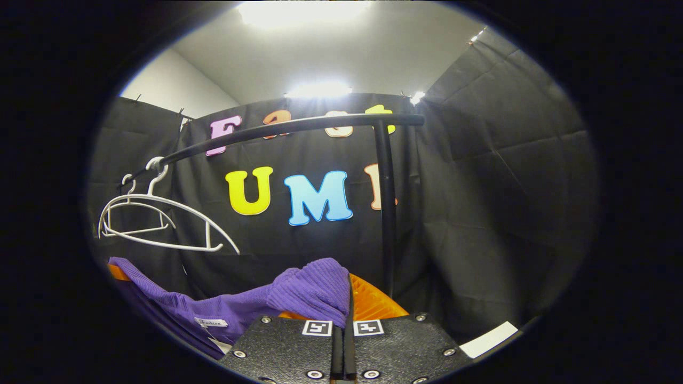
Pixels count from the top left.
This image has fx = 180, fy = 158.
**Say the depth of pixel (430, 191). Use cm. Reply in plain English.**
Pixel (430, 191) sits 83.8 cm from the camera.

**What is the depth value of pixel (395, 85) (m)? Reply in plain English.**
The range from the camera to pixel (395, 85) is 2.304 m.

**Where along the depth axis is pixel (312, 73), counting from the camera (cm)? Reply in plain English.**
In camera coordinates, pixel (312, 73) has a depth of 196.7 cm.

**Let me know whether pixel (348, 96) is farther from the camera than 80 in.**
no

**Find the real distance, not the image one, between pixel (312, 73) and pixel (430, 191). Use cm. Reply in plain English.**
Measured in 3D, the distance from pixel (312, 73) to pixel (430, 191) is 260.0 cm.

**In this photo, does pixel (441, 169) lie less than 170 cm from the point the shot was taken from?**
yes

